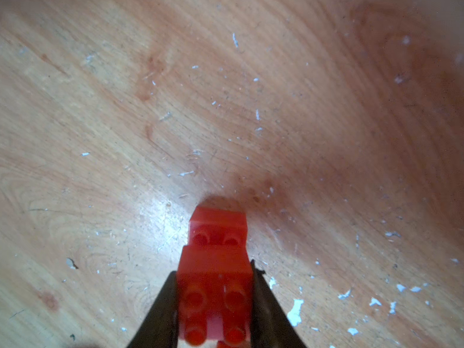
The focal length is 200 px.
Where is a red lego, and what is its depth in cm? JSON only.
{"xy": [214, 278], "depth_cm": 8.1}
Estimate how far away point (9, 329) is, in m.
0.15
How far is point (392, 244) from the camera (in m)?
0.12
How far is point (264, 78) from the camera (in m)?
0.11
